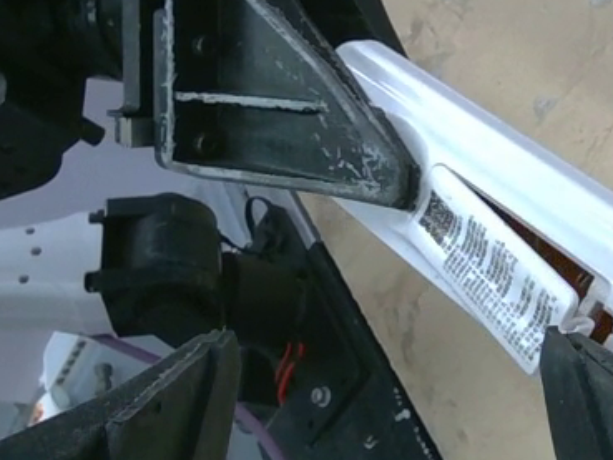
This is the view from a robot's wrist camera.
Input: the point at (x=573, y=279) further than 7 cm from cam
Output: yes
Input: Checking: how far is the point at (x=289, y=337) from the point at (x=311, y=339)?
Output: 1.7 cm
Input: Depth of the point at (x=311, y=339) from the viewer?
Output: 50.7 cm
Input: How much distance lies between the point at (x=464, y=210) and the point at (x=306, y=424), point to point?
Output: 34.0 cm
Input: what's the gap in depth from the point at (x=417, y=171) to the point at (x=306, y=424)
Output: 30.1 cm
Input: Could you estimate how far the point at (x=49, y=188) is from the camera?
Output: 75.6 cm
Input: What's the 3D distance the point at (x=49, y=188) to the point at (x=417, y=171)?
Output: 63.7 cm
